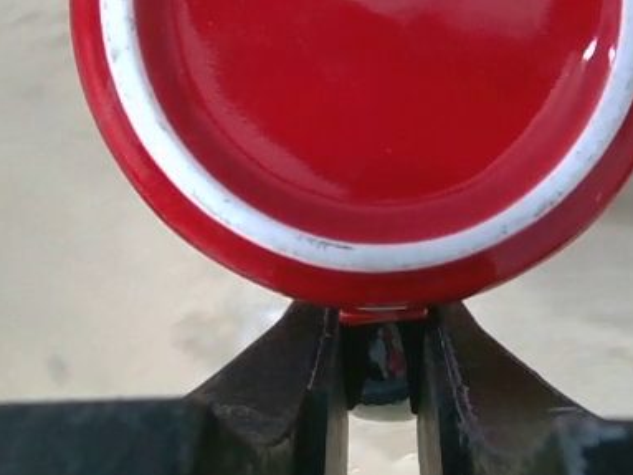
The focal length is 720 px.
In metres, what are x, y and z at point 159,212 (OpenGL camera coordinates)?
(-0.020, 0.003, -0.097)

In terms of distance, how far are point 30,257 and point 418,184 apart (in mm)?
280

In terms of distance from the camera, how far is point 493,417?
0.240 feet

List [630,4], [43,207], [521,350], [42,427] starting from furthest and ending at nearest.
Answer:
[43,207] > [521,350] > [630,4] > [42,427]

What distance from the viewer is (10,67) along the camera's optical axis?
1.025 ft

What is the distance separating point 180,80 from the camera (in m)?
0.10

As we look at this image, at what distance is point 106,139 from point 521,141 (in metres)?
0.06

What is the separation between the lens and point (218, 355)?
11.50 inches

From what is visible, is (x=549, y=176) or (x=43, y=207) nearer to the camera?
(x=549, y=176)

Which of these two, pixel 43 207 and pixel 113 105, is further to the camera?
pixel 43 207

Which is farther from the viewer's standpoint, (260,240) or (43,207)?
(43,207)

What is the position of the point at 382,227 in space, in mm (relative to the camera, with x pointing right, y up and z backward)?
(9, 1, -93)

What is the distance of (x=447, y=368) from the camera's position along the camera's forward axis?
0.293 feet

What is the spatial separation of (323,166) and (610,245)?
135 mm

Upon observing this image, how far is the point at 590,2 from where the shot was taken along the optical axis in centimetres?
8.8

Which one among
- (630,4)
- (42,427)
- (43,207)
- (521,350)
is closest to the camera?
(42,427)

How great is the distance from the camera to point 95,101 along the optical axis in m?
0.10

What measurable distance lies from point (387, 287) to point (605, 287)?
0.440ft

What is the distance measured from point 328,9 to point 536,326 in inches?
6.01

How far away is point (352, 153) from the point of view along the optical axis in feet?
0.31

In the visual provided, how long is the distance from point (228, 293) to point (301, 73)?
19.3cm

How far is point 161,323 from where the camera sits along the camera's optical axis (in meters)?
0.30

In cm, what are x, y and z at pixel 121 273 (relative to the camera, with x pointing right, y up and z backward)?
(-8.0, -1.5, -30.9)
